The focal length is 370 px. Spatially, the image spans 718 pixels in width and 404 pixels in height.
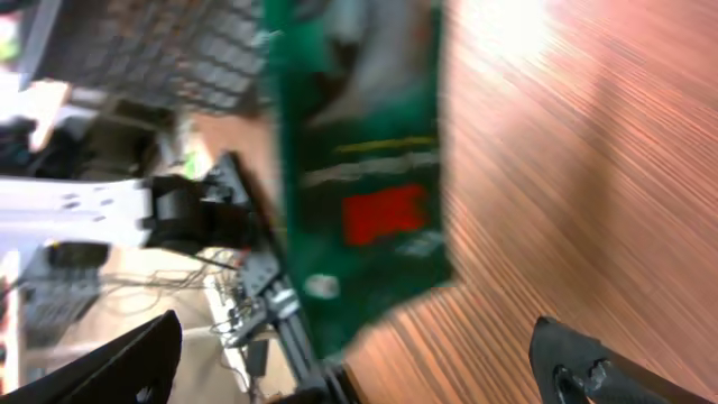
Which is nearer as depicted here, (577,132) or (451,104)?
(577,132)

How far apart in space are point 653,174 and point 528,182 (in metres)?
0.089

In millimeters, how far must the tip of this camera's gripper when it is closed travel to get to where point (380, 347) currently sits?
326

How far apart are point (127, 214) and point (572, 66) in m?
0.459

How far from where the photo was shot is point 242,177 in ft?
1.908

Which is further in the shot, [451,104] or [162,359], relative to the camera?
[451,104]

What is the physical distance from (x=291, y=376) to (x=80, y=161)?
258.6cm

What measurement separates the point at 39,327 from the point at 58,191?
310.4 cm

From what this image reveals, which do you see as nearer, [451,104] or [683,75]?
[683,75]

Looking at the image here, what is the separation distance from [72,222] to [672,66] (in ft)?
1.788

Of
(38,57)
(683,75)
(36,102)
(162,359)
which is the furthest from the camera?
(36,102)

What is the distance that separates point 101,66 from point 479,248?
45.9cm

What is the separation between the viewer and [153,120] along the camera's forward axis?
2564 millimetres

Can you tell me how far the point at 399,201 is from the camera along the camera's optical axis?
24.0 centimetres

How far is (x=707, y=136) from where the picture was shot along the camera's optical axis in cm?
26.2

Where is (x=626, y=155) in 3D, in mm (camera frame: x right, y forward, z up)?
(217, 288, 37)

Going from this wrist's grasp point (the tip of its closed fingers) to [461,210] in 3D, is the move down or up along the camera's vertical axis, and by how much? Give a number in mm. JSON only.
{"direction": "up", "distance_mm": 25}

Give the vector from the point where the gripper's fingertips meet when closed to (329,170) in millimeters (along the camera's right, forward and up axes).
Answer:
(-15, 117, 53)

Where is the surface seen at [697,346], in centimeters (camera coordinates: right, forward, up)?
(23.5, 24.8, -10.0)

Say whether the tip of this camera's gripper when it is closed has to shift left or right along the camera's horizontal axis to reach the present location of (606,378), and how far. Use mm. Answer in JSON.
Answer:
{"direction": "right", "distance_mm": 47}

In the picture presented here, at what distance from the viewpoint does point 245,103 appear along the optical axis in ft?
1.877

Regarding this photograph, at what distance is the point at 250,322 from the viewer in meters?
0.486

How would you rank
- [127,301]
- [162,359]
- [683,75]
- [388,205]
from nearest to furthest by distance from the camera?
[162,359] < [388,205] < [683,75] < [127,301]

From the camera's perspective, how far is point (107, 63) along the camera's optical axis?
41.3 centimetres

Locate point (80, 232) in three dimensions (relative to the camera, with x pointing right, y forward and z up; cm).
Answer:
(-27.5, 36.0, -3.2)

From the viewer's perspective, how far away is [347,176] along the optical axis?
21.9cm

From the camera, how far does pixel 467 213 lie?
35.9 centimetres
